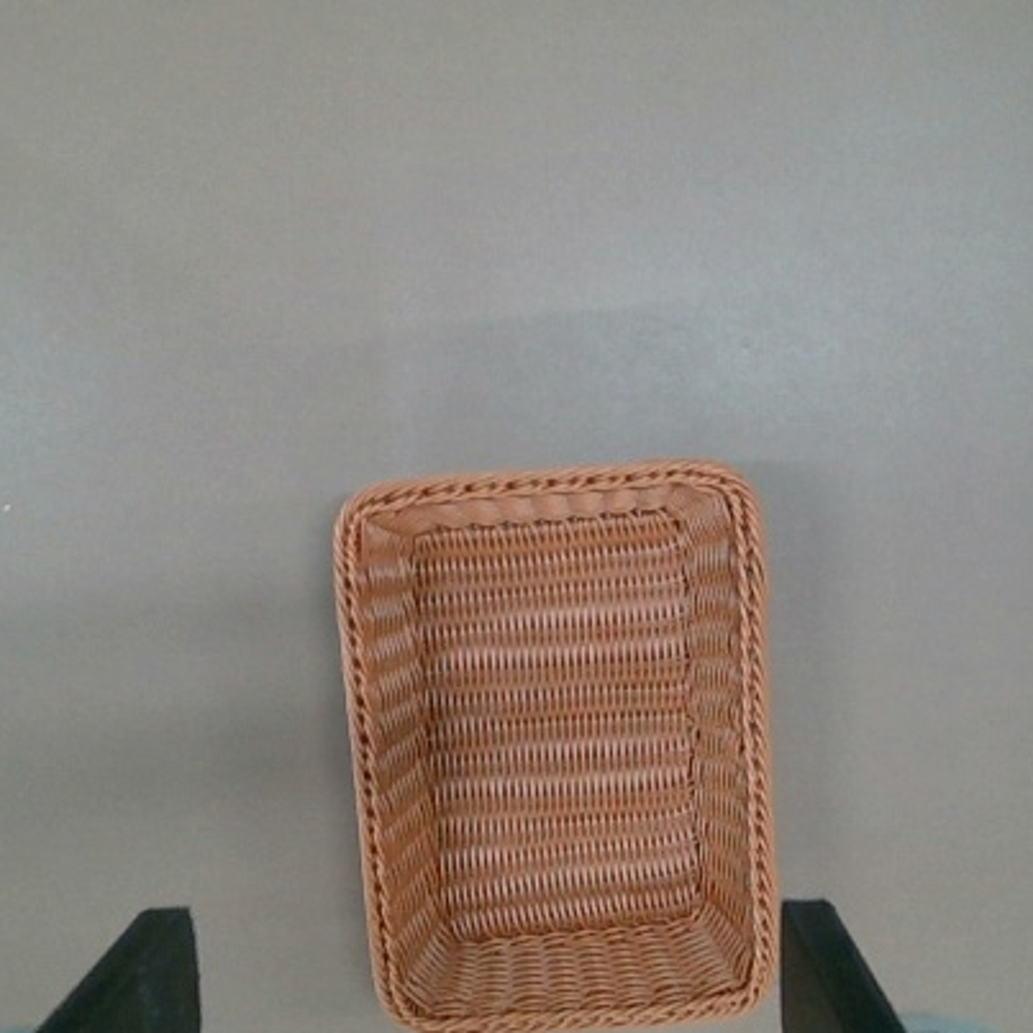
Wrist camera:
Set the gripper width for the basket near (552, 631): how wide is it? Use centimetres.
23.8 cm
